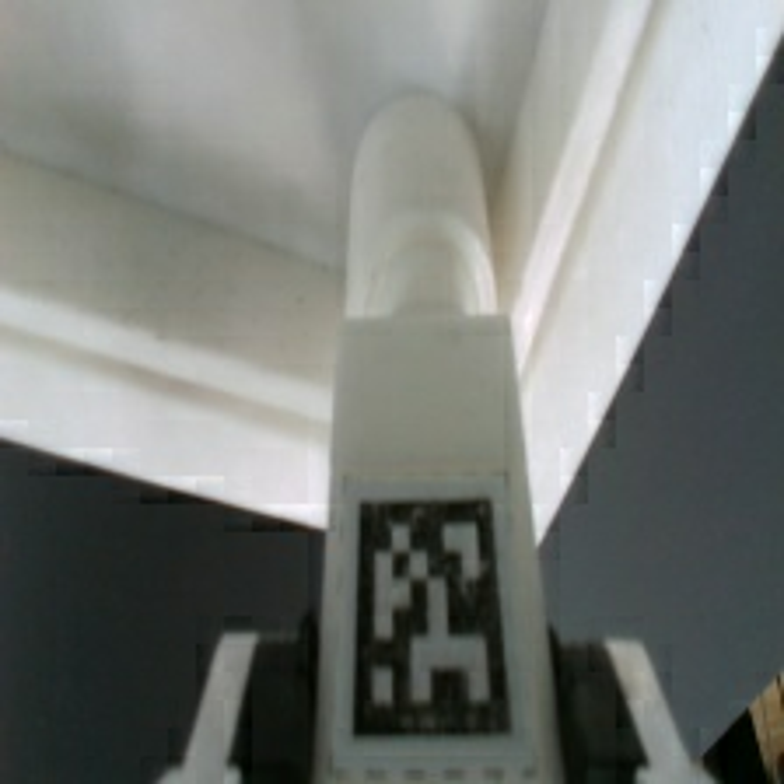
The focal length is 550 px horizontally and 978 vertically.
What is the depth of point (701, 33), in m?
0.093
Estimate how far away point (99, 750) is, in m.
0.271
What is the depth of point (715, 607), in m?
0.221
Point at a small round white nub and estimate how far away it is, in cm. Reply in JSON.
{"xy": [418, 236], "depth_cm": 10.4}
